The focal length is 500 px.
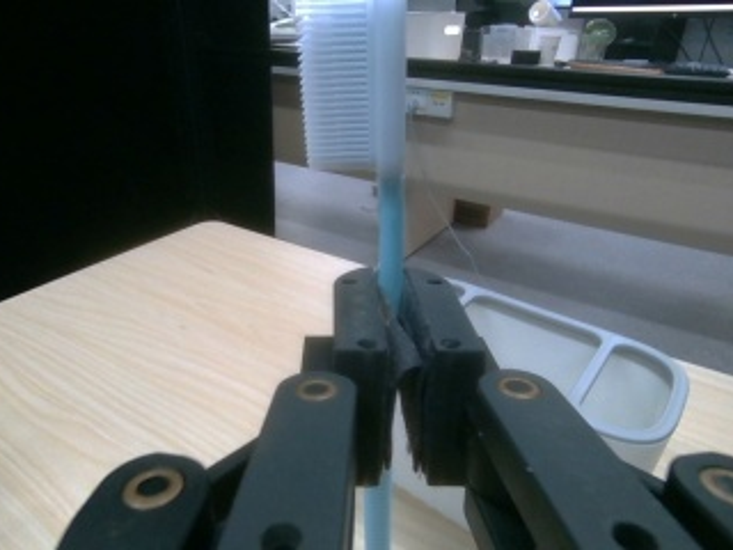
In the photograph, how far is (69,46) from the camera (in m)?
1.102

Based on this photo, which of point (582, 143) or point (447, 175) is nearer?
point (582, 143)

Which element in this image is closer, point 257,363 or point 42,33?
point 257,363

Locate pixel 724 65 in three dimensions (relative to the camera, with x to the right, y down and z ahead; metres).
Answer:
(1.167, -0.684, 1.676)

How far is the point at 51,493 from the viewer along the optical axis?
292 mm

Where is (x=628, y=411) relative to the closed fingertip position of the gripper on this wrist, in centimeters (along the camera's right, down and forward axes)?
(12.9, 6.2, 14.5)

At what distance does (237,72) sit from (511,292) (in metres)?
1.208

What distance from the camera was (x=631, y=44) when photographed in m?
1.730

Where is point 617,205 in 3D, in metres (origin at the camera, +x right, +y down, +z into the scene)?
(0.722, -0.202, 1.470)

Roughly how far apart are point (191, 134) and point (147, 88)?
16.5 cm

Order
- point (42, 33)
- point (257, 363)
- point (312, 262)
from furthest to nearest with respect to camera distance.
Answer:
point (42, 33)
point (312, 262)
point (257, 363)

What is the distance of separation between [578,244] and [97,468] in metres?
2.262

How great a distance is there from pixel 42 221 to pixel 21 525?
3.593ft

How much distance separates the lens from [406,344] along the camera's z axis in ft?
0.283

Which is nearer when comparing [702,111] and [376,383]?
[376,383]

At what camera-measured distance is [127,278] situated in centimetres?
52.7

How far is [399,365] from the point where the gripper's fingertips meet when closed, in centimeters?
3.2

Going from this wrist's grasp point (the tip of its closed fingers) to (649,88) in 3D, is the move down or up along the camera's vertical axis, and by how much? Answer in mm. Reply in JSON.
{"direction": "up", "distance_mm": 350}

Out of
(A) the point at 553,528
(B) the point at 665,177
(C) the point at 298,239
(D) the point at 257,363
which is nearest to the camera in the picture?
(A) the point at 553,528

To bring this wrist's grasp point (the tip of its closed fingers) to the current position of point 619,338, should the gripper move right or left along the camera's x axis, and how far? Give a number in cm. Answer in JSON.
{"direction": "right", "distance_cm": 12.6}

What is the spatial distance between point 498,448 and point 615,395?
8.84 inches

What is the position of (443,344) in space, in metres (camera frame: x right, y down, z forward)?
(0.012, 0.011, 0.078)

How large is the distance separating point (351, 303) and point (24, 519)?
0.302 m

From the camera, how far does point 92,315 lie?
463mm

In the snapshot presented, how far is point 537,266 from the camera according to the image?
81.08 inches

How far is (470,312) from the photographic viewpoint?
304mm

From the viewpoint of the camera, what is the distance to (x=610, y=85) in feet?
3.177
